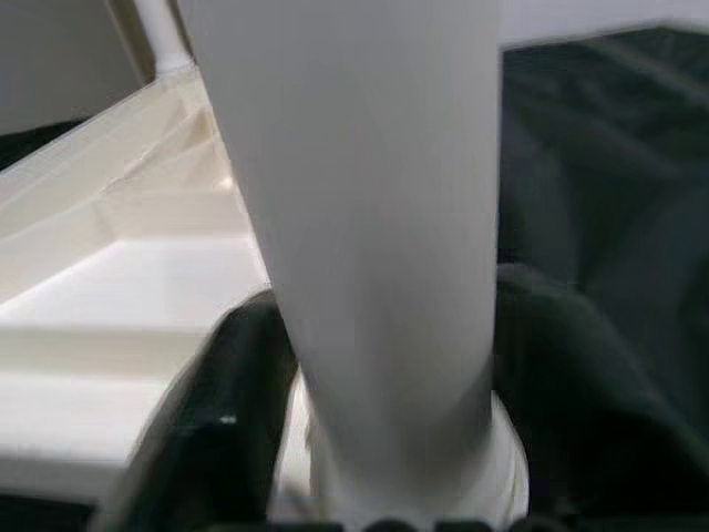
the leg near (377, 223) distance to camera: 2.1 in
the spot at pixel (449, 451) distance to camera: 2.8 in
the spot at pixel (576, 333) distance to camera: 2.4 in
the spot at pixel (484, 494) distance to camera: 3.2 in
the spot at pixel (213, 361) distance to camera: 2.6 in
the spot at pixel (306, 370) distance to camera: 2.9 in
